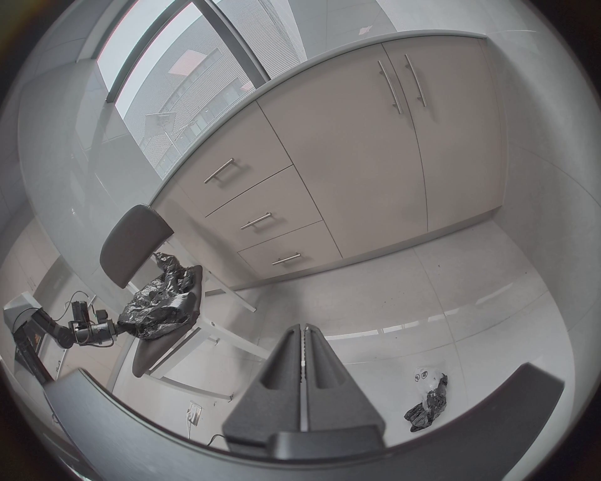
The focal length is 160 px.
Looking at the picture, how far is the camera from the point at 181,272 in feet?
1.67

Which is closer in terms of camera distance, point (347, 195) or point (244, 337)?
point (347, 195)

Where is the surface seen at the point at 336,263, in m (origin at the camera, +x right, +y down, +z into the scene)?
(0.181, 0.115, 0.798)

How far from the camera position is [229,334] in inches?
16.97

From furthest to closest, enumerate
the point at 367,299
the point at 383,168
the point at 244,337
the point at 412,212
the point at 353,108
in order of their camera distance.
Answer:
the point at 244,337
the point at 367,299
the point at 412,212
the point at 383,168
the point at 353,108

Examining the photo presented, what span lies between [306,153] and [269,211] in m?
0.24

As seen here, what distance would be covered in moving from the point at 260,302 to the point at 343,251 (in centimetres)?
57.2

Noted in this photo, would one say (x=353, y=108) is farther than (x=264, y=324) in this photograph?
No

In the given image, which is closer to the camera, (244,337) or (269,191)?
(269,191)

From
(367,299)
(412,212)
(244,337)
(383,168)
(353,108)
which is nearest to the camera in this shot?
(353,108)

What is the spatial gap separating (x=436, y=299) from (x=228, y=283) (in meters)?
1.08

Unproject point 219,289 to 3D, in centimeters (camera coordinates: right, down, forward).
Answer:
(-61.1, 37.3, 112.1)

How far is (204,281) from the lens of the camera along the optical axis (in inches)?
21.89

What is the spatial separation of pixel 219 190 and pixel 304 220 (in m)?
0.34

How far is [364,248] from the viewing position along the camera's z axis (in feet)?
2.12

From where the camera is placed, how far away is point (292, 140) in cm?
41.6

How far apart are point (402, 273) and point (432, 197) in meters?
0.33

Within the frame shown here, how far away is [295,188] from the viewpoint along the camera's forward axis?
512mm

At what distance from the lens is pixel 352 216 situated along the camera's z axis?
0.56 m

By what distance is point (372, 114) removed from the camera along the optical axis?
33.8 cm

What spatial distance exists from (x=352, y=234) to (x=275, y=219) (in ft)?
0.98

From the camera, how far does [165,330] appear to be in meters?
0.31

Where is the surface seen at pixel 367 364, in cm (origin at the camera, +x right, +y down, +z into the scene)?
(22.4, 41.5, 43.4)
